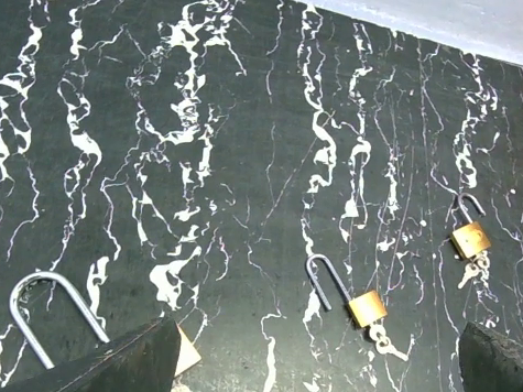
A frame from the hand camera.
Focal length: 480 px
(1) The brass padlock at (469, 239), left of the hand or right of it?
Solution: right
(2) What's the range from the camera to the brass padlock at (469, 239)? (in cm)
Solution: 49.1 cm
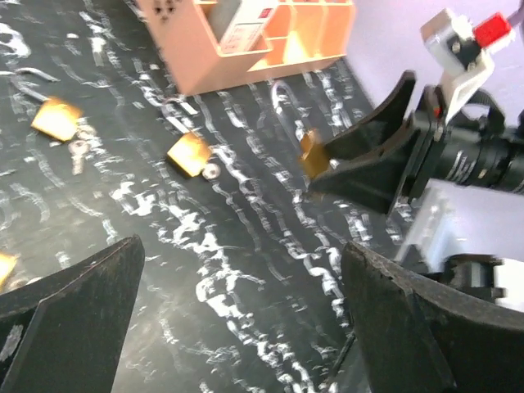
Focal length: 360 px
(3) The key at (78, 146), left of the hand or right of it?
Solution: left
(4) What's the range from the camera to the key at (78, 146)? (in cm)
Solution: 34.3 cm
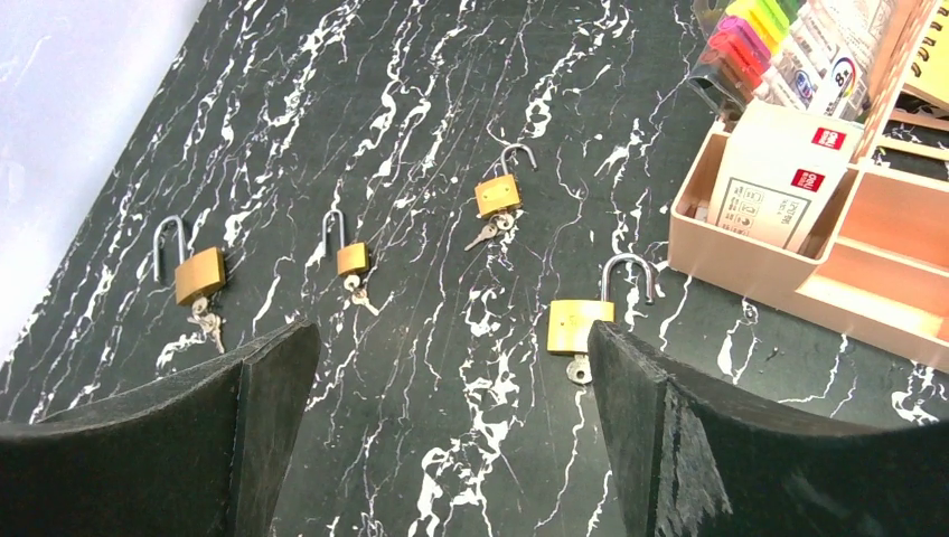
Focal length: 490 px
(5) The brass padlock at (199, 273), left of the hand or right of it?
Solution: left
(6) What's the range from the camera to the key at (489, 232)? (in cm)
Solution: 42.7 cm
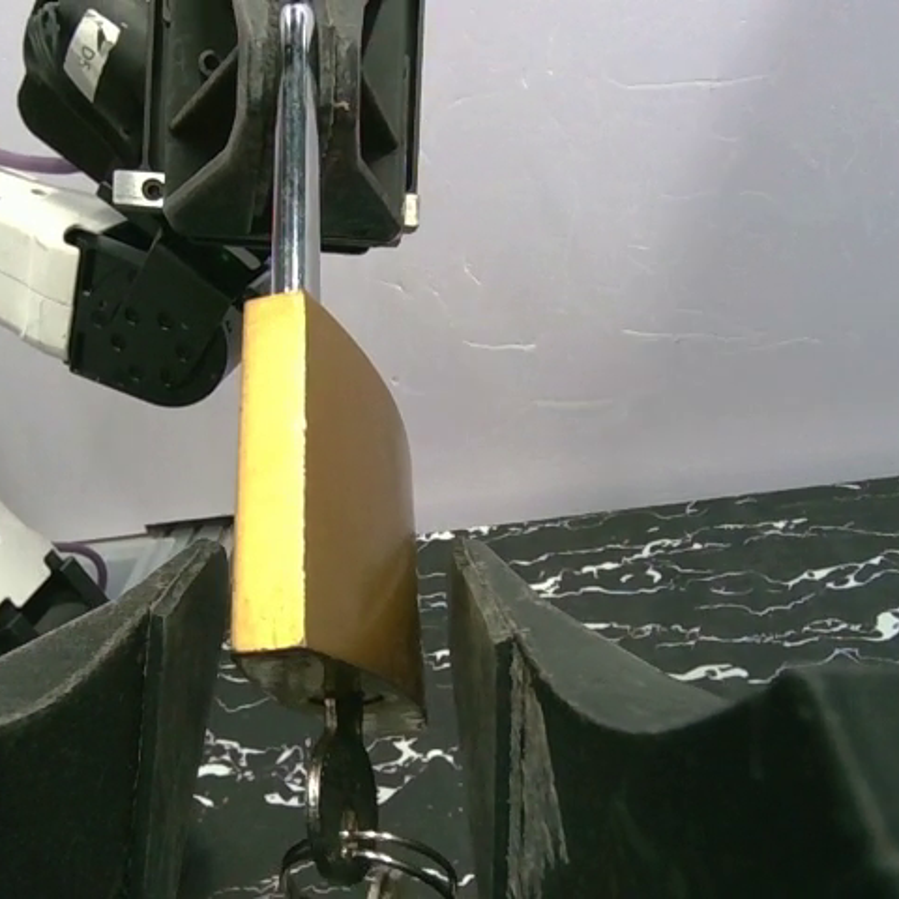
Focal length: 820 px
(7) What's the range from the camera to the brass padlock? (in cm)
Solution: 10.9 cm
